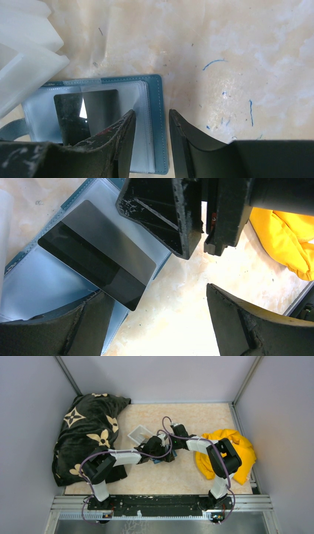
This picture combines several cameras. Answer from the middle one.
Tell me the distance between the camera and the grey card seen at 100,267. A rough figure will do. 0.12 m
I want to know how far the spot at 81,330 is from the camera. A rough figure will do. 0.09 m
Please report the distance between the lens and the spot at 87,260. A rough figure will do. 0.12 m
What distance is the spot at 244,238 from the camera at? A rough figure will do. 0.23 m
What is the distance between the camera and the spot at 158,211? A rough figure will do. 0.10 m
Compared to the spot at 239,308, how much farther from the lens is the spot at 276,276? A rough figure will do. 0.19 m
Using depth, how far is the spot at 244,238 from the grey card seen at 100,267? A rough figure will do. 0.21 m
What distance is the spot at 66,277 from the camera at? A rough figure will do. 0.13 m
